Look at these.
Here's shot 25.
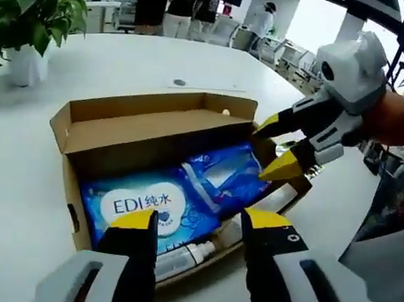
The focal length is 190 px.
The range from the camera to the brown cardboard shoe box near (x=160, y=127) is 27.0 cm.
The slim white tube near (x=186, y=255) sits 18.7 cm from the camera.
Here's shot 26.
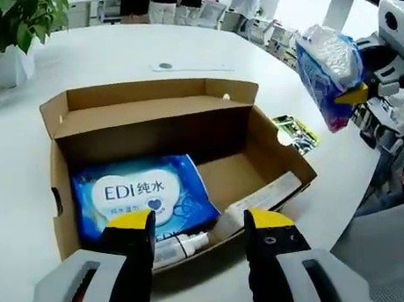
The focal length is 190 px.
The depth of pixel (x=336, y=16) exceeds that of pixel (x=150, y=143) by 263.8 cm.
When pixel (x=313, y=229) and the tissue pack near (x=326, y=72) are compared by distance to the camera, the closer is the tissue pack near (x=326, y=72).
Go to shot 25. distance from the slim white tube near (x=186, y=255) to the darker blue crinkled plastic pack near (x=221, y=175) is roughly 12.1 cm
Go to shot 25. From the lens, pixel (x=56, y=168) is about 23.3 cm away.
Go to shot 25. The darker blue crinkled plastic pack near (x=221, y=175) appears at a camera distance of 25.9 cm.
